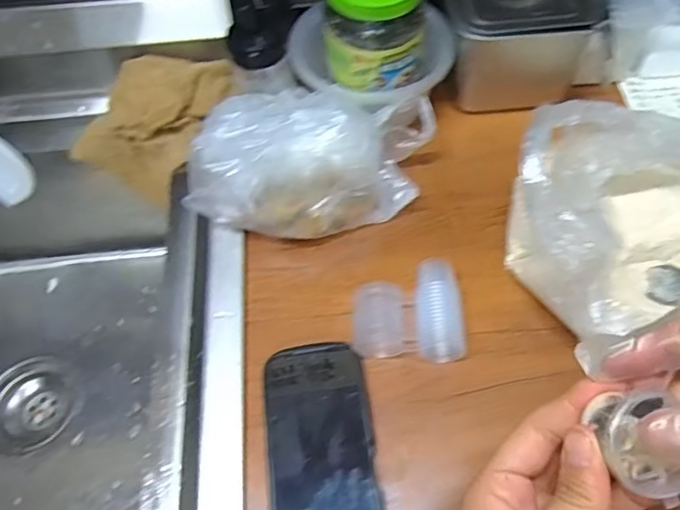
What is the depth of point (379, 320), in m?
0.450
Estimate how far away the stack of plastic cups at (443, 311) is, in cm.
47.5
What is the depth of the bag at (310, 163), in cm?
52.8
